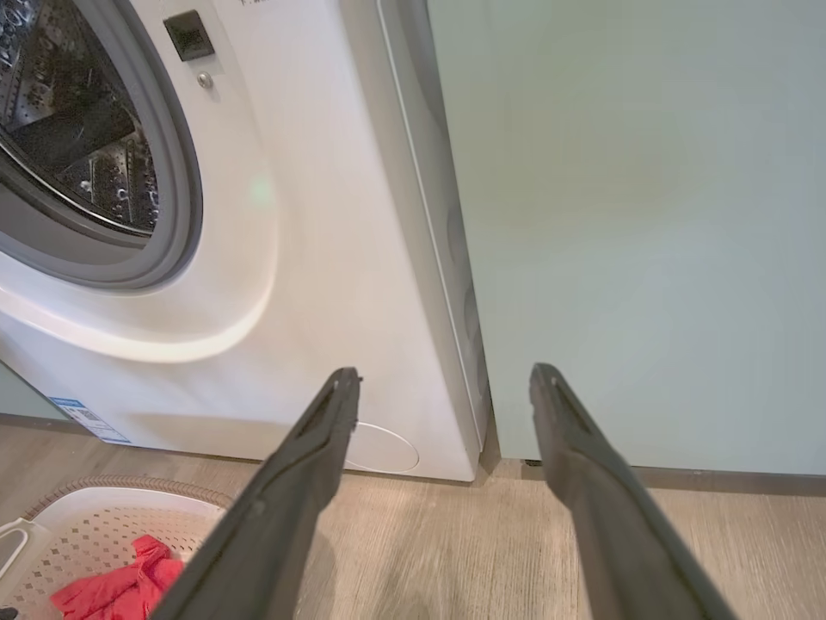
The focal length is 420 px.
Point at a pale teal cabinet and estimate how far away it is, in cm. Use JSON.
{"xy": [708, 214], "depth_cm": 22.9}
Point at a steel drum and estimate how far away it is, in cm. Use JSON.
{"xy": [54, 113], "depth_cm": 48.7}
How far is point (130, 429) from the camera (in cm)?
58.5
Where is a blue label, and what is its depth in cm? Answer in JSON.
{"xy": [83, 417], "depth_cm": 60.0}
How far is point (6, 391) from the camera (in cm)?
60.6
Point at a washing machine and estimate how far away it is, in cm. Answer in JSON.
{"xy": [305, 258], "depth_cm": 29.6}
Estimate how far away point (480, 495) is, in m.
0.51
